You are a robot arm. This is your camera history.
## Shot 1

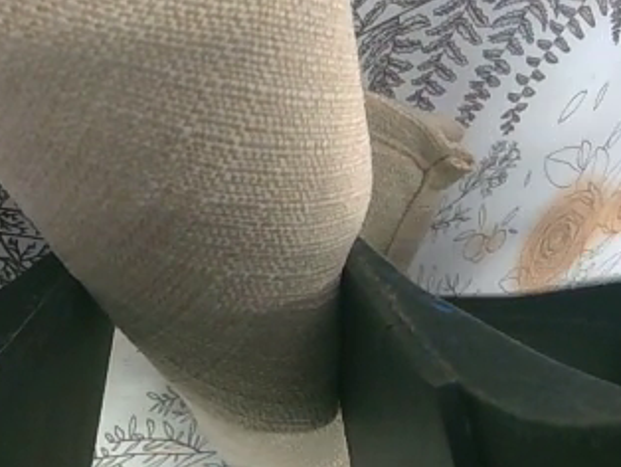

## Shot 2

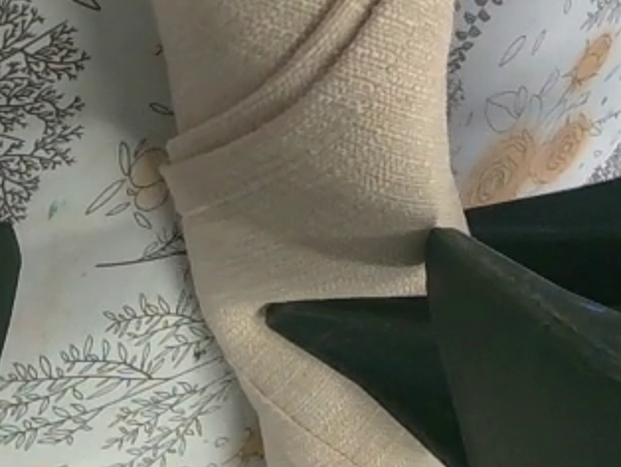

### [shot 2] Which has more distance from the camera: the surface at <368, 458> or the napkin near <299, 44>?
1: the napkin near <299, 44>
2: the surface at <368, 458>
2

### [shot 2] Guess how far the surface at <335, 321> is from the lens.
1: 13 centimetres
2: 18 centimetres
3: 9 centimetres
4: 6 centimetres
2

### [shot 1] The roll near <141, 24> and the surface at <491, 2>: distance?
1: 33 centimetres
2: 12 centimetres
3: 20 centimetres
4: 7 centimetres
2

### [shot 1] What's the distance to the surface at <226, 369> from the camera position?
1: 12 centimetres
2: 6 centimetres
1

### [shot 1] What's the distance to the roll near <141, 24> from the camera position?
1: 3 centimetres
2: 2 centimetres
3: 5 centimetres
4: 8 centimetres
4

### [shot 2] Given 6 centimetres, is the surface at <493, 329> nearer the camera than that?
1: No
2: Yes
1

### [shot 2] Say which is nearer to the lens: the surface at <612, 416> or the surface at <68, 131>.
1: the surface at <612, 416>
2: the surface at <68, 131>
1

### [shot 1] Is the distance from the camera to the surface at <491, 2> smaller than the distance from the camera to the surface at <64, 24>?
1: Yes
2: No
2

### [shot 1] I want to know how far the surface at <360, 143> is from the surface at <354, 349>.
3 centimetres

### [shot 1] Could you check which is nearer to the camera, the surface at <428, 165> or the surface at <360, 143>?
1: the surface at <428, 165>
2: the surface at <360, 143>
2

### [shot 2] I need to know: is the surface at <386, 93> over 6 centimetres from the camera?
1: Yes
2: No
1

